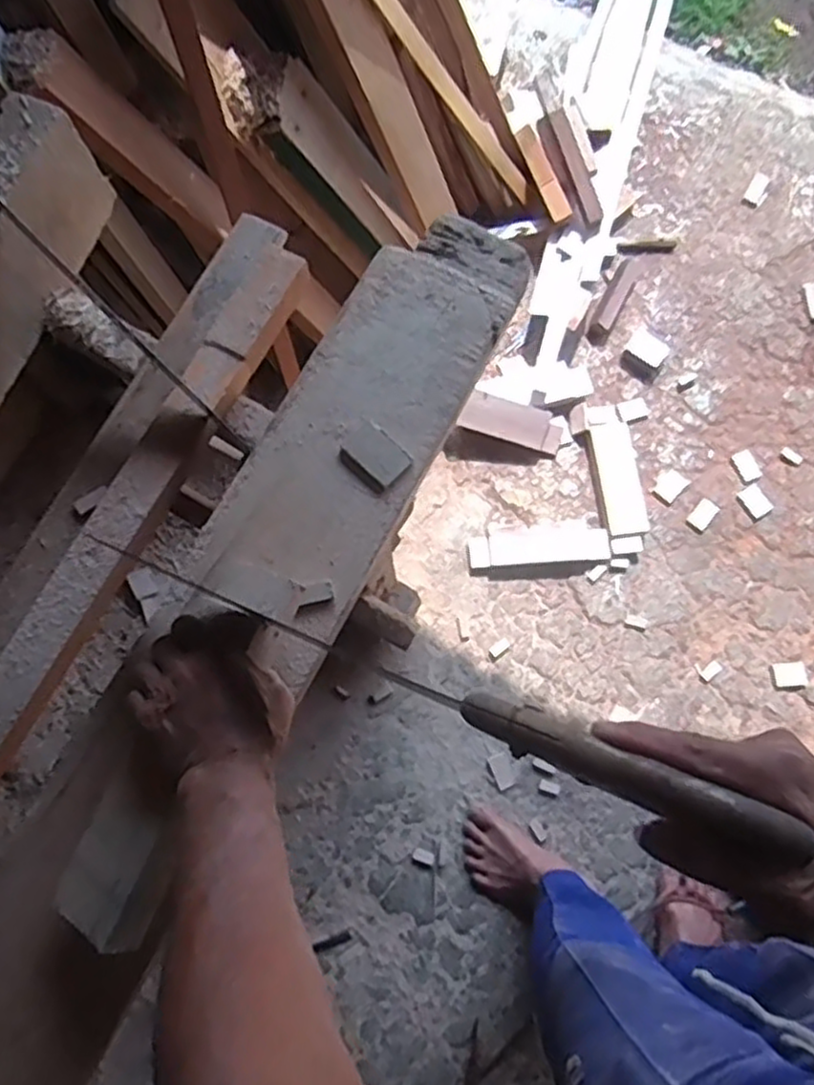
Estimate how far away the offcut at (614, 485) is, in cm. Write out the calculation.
Opposite edges: (605, 423), (629, 536)
Actual span ≈ 21.4 cm
Span in the image = √((629 - 605)² + (536 - 423)²) = 116 px
Focal length ≈ 730 px
Depth = focal length × actual span / span in the image = 730 × 21.4 / 116 = 134.7 cm
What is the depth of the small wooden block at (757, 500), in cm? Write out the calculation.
Opposite edges: (744, 488), (765, 516)
Actual span ≈ 6.6 cm
Span in the image = √((765 - 744)² + (516 - 488)²) = 35 px
Depth = focal length × actual span / span in the image = 730 × 6.6 / 35 = 137.7 cm
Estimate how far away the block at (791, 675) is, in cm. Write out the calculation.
Opposite edges: (771, 675), (808, 675)
Actual span ≈ 6.3 cm
Span in the image = 808 - 771 = 37 px
Depth = focal length × actual span / span in the image = 730 × 6.3 / 37 = 124.3 cm
